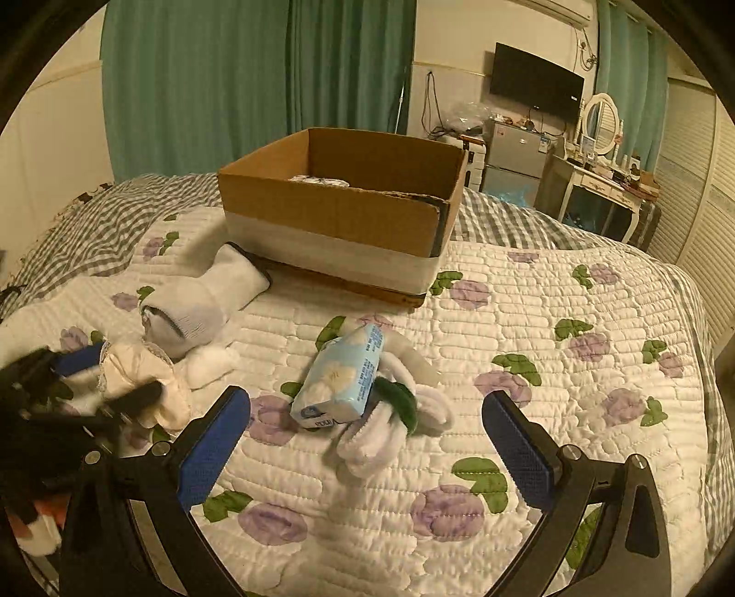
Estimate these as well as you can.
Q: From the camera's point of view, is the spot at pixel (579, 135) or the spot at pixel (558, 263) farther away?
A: spot at pixel (579, 135)
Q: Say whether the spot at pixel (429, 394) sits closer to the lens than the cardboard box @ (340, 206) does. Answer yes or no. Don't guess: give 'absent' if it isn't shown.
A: Yes
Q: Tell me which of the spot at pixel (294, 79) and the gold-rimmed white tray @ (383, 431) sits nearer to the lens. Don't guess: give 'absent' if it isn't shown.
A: absent
